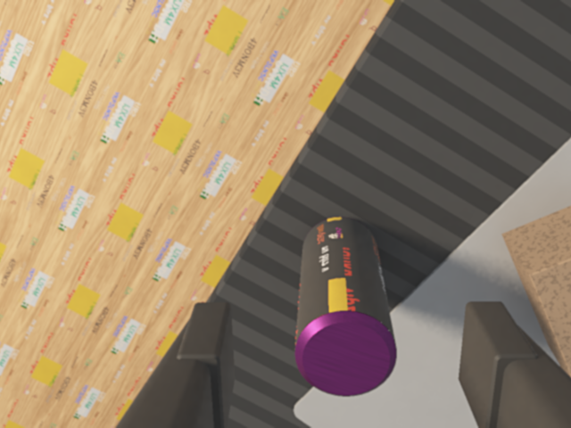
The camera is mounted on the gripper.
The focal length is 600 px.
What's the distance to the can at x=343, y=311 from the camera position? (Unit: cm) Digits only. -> 30
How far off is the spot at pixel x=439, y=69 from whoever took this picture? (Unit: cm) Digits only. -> 38
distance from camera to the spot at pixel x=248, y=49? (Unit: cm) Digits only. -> 124
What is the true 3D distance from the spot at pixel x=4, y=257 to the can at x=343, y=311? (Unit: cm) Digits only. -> 136
